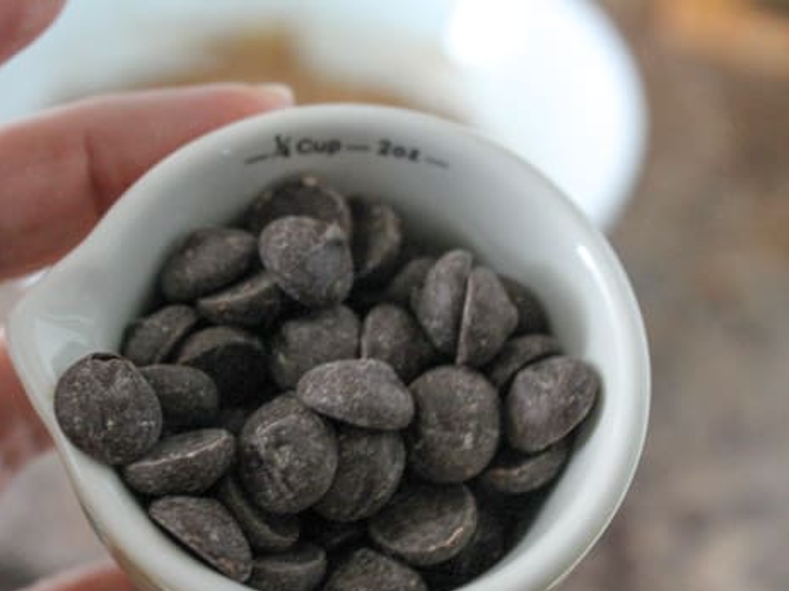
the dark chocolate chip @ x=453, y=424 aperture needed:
1.1 cm
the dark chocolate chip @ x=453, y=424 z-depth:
17.4 cm
